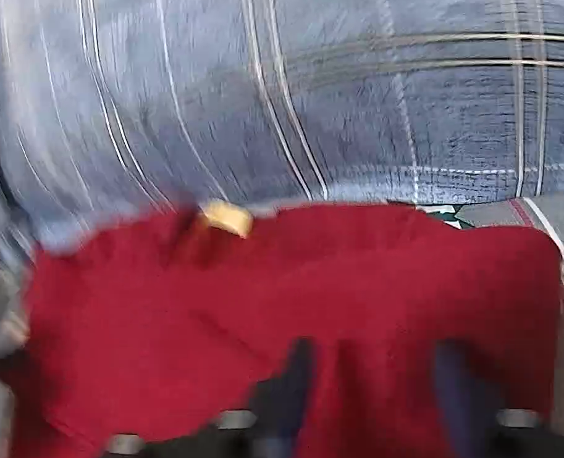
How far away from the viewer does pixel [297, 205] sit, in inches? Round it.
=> That's 11 in.
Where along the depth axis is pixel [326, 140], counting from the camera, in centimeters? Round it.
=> Depth: 24 cm.
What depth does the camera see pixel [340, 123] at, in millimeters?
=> Depth: 226 mm.
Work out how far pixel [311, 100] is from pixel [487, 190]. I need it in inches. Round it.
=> approx 5 in
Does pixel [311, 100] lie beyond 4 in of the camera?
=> Yes
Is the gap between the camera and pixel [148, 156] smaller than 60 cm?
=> Yes
